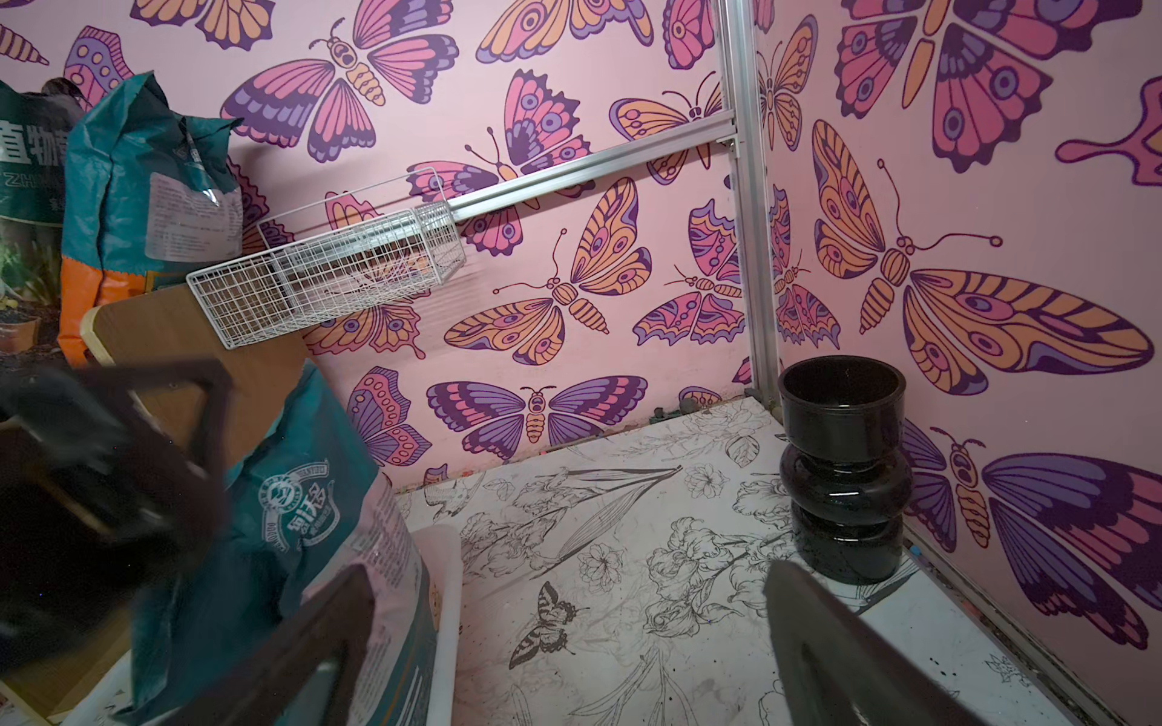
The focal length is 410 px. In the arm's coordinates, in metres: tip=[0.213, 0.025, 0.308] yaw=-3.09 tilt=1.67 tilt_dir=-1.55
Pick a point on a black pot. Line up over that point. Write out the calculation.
Black pot: pixel (845, 472)
Spot straight below the gripper: below the picture
Offset right in the picture ≈ 0.192 m
Offset up in the picture ≈ 0.225 m
Picture right, in the arm's axes = (cos(yaw), sin(yaw)) = (cos(-3.09), sin(-3.09)) = (-0.999, -0.052)
Picture up, in the arm's axes = (-sin(yaw), cos(yaw)) = (0.052, -0.999)
Move = offset right × picture right + offset up × picture up = 0.192 × (-0.999, -0.052) + 0.225 × (0.052, -0.999) = (-0.180, -0.235) m
Goal = tip + move = (0.213, 0.025) + (-0.180, -0.235) = (0.033, -0.210) m
Length of the move = √((-0.180)² + (-0.235)²) = 0.296 m
Lined up to begin with (within 0.02 m)? 0.296 ≥ 0.02, so no
